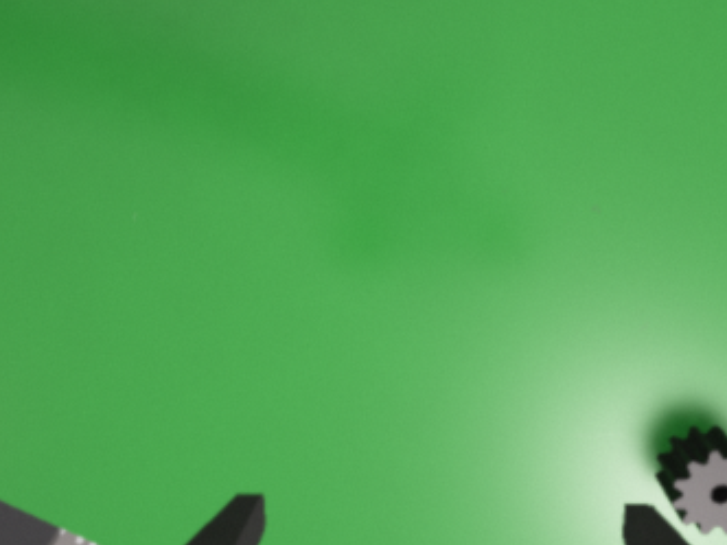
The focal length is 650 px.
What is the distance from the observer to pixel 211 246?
0.196 m

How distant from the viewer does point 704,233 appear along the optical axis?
0.180 metres

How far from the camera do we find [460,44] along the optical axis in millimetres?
175

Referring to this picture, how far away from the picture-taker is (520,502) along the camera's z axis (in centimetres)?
20.7

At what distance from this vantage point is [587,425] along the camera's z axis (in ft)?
0.650

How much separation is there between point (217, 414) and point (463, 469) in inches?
3.17

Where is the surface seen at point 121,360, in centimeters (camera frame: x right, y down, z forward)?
(-7.4, 2.7, 20.8)

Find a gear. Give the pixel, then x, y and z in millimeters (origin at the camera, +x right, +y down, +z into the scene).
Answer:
(706, 469), at (102, 59, 180)

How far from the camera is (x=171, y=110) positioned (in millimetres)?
188

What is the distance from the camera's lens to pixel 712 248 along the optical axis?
181 millimetres

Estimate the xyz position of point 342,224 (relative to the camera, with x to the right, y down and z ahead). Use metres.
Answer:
(-0.006, -0.014, 0.191)

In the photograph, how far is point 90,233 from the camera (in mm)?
199
